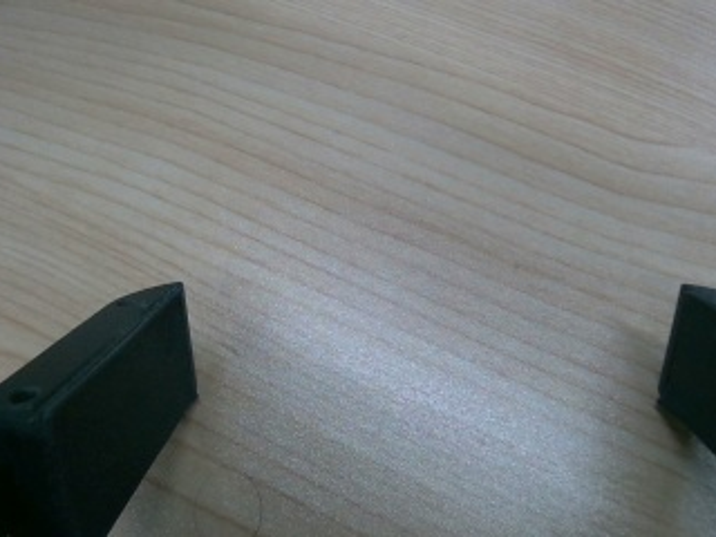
closer one? the point at 142,224 / the point at 390,34
A) the point at 390,34
B) the point at 142,224
B
For this image, determine the depth of the point at 146,457.
A) 75 mm
B) 164 mm
A
Tell me the distance from the camera to the point at 36,419.
A) 8 mm
B) 55 mm
C) 15 mm
D) 29 mm
B
If you measured straight from the point at 36,419 to the point at 146,457 with a ruler, what would you get?
A) 23 mm
B) 12 mm
A
is the point at 70,278 further away than 240 mm from cam
A) No
B) Yes
A
From this vantage point, how far off is the point at 679,135?
A) 124 mm
B) 803 mm
C) 431 mm
D) 231 mm
A
